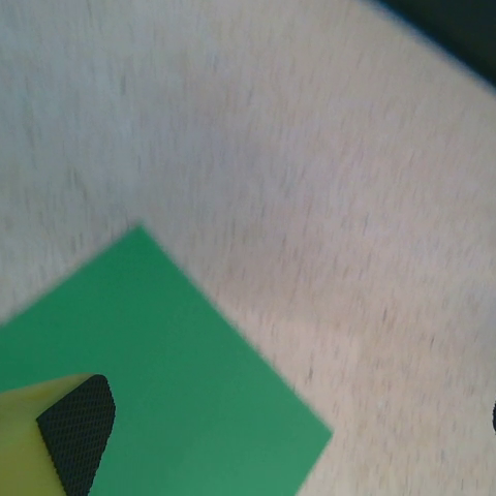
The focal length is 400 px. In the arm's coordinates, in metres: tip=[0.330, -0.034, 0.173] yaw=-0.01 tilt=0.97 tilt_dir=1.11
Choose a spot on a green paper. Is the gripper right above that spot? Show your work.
Green paper: at (209, 424)
Where the gripper would land: (149, 398)
Gap right in the image ≈ 0.036 m
Gap up in the image ≈ -0.014 m
Image right, in the arm's axes = (cos(yaw), sin(yaw)) = (cos(-0.01), sin(-0.01)) = (1.000, -0.010)
Image up, in the arm's axes = (-sin(yaw), cos(yaw)) = (0.010, 1.000)
Move = gap right * image right + gap up * image up = 0.036 * (1.000, -0.010) + (-0.014) * (0.010, 1.000) = (0.036, -0.014) m
New position = tip + move = (0.330, -0.034) + (0.036, -0.014) = (0.366, -0.048) m
Distance to move = sqrt(0.036^2 + (-0.014)^2) = 0.039 m
Lined up (within 0.02 m)? 0.039 >= 0.02, so no
